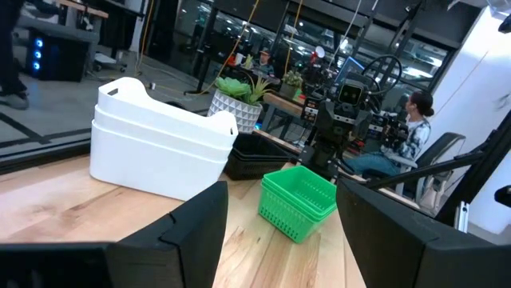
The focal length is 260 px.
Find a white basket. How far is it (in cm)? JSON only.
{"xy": [133, 163], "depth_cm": 36.2}
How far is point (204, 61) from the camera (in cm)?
411.8
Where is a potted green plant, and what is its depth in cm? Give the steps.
Position in the image: (236, 98)
Opposite edges: (217, 91), (261, 109)
Apparent size = sqrt((261 - 217)^2 + (109 - 91)^2) = 48 px
Physical size ≈ 12.3 cm
Depth = focal length * physical size / apparent size = 260 * 12.3 / 48 = 66.6 cm
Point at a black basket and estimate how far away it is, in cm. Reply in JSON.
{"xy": [258, 158], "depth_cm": 52.8}
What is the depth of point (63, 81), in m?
3.057
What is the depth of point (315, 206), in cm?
51.5
